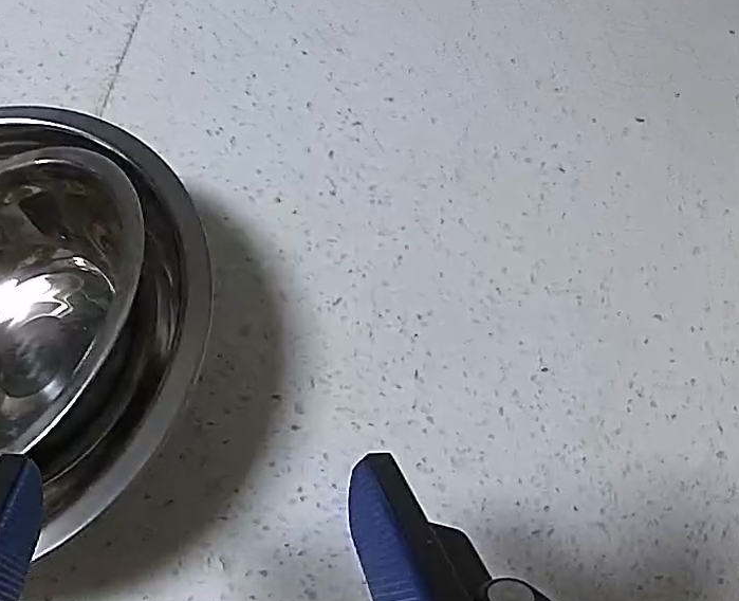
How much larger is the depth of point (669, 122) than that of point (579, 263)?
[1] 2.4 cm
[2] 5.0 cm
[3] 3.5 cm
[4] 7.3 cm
4
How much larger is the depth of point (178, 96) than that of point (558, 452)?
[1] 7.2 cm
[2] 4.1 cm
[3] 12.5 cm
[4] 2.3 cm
1
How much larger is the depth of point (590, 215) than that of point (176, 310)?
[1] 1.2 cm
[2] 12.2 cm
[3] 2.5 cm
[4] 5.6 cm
2
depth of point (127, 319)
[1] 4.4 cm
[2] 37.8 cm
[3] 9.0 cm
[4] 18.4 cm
4
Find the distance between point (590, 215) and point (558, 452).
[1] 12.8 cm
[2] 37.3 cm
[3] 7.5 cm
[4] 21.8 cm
1
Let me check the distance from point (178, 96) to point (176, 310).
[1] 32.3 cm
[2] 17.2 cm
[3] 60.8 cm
2
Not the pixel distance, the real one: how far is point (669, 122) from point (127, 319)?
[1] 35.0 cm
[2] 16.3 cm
1
